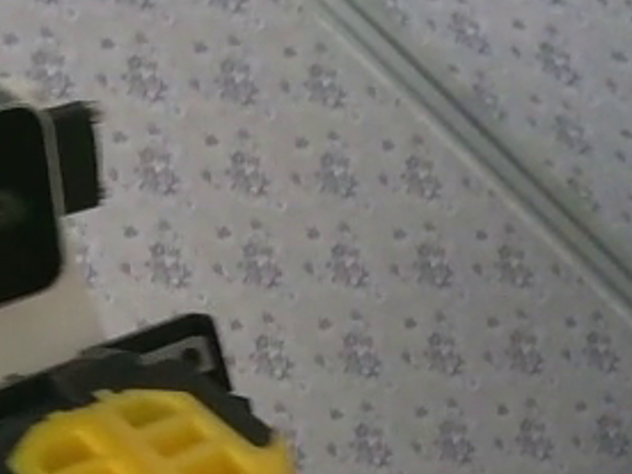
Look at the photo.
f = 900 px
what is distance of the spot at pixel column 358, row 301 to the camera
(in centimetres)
Around 87.7 centimetres.

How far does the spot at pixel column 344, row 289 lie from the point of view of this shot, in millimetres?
875 millimetres from the camera.

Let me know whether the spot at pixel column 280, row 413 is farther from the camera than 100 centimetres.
no

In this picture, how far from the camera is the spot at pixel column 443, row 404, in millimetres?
Close to 889 millimetres.

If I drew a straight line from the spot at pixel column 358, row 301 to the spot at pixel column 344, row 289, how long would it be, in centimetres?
About 1.8 centimetres.

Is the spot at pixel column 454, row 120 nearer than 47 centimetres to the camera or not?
no

